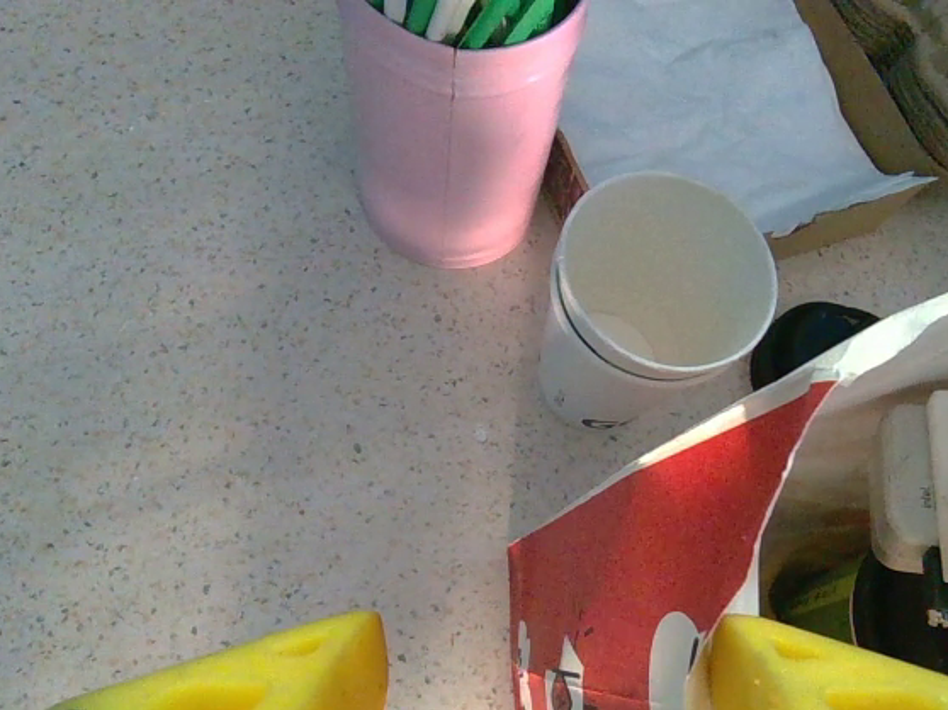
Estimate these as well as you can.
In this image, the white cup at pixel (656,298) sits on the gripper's right.
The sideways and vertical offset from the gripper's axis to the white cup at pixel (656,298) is 5.3 centimetres right and 2.8 centimetres down.
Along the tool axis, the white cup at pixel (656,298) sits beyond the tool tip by 24.8 centimetres.
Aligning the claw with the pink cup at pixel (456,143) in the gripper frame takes 4.0 centimetres left and 4.5 centimetres up.
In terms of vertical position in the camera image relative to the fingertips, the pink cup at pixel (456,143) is further up.
